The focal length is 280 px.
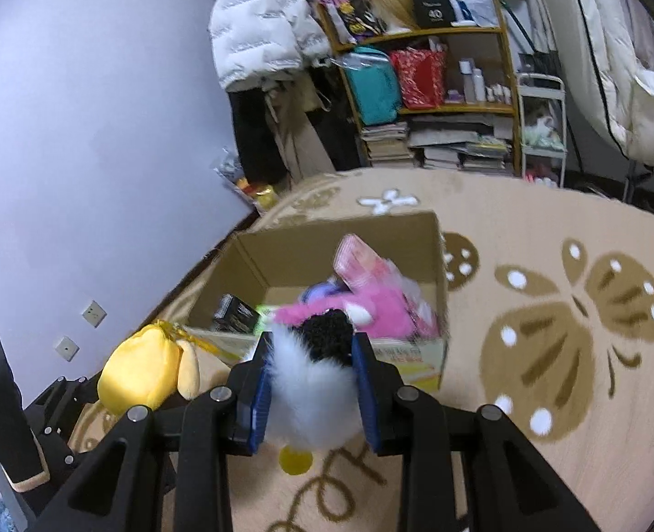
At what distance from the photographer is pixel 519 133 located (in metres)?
0.805

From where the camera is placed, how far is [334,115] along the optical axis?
1.167 metres

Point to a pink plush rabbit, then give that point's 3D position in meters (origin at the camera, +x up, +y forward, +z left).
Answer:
[361,303], at (-0.025, 0.188, -0.023)

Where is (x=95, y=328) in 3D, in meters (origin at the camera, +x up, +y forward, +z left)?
(-0.259, 0.861, 0.962)

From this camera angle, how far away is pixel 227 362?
0.297 metres

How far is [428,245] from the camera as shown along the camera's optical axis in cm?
28.7

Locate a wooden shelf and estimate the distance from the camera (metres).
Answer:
(513, 79), 0.667 metres

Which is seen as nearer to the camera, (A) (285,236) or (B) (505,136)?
(A) (285,236)

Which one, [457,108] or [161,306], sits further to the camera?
[161,306]

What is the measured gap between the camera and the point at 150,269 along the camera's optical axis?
1.063 metres

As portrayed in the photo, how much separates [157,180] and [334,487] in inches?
48.37

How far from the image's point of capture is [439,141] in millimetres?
1021

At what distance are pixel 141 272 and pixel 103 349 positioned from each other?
39.6cm

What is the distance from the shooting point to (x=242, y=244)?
351 millimetres

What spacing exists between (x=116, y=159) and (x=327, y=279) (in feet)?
3.465

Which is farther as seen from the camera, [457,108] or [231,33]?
[457,108]

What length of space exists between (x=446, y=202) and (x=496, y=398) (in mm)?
336

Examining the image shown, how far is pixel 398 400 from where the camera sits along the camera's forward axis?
6.9cm

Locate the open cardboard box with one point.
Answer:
(434, 258)

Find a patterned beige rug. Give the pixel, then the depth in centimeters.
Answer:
[543,331], 23.7 centimeters

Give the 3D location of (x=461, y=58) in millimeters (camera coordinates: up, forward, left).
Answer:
(877, 852, -584)

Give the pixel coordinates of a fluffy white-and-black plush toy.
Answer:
[315,404]
